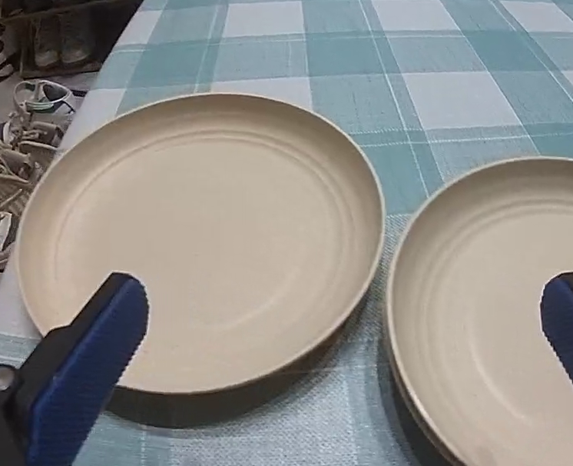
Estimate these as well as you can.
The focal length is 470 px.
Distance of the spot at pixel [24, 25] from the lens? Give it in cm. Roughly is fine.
Approximately 118 cm.

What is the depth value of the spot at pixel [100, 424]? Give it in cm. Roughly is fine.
Close to 19 cm.

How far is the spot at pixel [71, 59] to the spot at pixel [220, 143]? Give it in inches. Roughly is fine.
My estimate is 44 in.

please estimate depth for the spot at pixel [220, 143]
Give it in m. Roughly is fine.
Roughly 0.30 m.

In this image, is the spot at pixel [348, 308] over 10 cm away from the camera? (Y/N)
Y.

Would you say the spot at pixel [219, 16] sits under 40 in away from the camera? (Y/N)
Y.

